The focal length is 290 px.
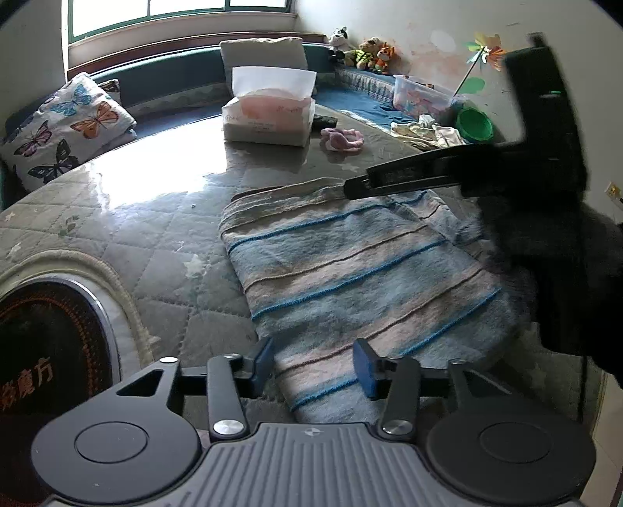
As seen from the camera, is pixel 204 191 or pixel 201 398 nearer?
pixel 201 398

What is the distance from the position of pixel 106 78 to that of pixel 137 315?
166.4cm

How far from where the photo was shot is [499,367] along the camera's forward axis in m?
0.189

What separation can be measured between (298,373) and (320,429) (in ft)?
0.335

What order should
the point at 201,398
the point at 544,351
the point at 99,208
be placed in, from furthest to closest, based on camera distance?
the point at 99,208
the point at 544,351
the point at 201,398

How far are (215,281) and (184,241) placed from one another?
0.058 metres

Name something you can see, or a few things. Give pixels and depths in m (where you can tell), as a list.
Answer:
- folded knit garment (350,273): 0.209 m
- white tissue pack (268,117): 0.351 m
- round dark hotplate (50,351)
- pink fuzzy headband (343,138): 0.383 m

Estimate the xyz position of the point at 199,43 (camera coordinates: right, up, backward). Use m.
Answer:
(-0.843, 1.686, -1.498)

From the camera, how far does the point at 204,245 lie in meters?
0.241

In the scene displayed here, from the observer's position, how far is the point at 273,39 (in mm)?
1409

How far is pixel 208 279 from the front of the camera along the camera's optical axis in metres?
0.216

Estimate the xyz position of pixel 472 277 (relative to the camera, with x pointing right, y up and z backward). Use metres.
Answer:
(0.126, -0.003, -0.207)

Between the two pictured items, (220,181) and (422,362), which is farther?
(220,181)

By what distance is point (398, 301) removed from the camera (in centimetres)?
19.3

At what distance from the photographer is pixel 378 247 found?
8.92 inches

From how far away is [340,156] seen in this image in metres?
0.380

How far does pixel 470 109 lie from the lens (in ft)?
4.408

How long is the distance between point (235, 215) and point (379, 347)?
0.506 feet
